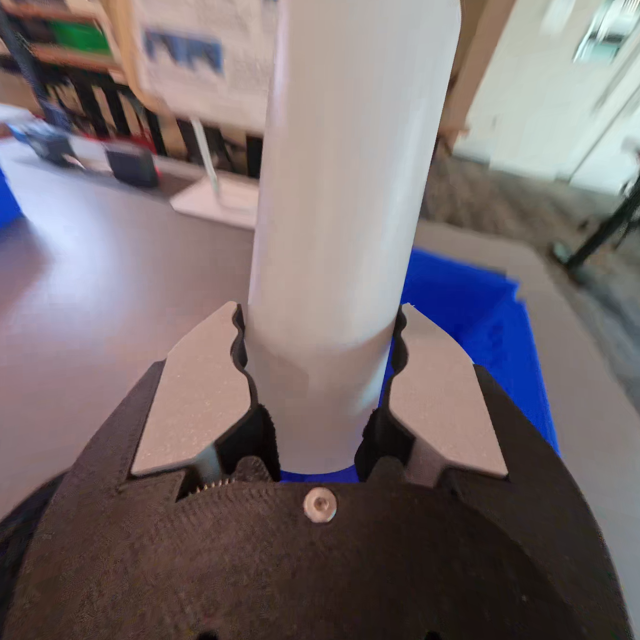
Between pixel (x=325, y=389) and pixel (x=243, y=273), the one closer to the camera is pixel (x=325, y=389).
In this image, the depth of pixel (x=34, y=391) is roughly 25 cm.
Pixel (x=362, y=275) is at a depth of 10 cm.
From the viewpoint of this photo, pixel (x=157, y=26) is 38 cm away.
